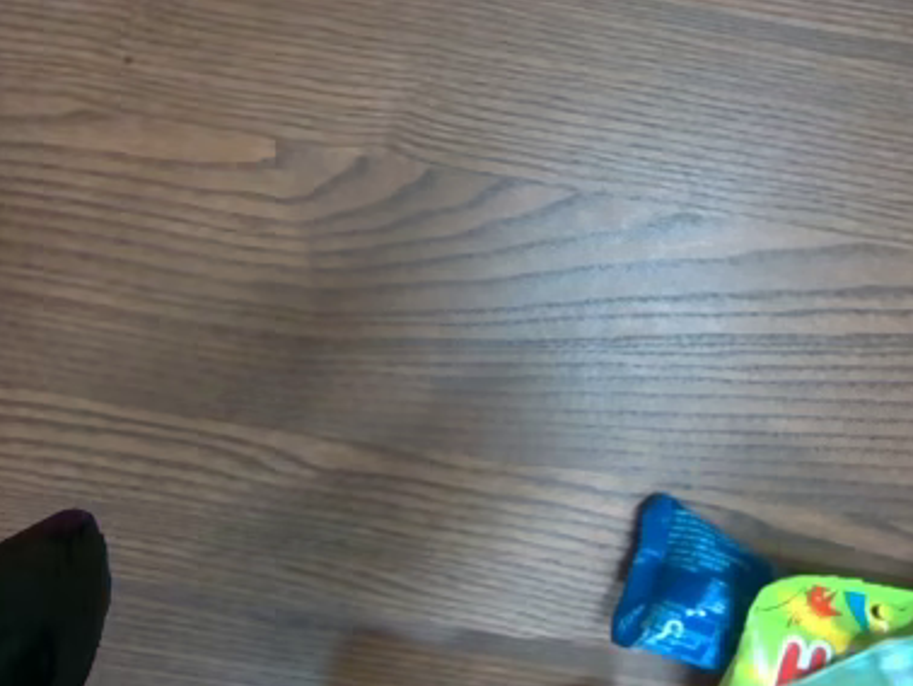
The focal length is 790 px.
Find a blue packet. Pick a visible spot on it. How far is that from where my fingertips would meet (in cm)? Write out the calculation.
Where the fingertips would meet: pixel (501, 558), depth ~ 9.5 cm
Blue packet: pixel (696, 578), depth ~ 31.2 cm
Forward = object depth - fingertip depth = 31.2 - 9.5 = 21.7 cm
Right of the fingertips ~ 7.6 cm
Down from the fingertips ~ 8.5 cm
Total distance = sqrt(forward**2 + right**2 + down**2) = sqrt(21.7**2 + 7.6**2 + 8.5**2) = 24.5 cm
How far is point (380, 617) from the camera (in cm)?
33.1
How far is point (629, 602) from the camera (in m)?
0.314
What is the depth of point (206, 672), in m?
0.326
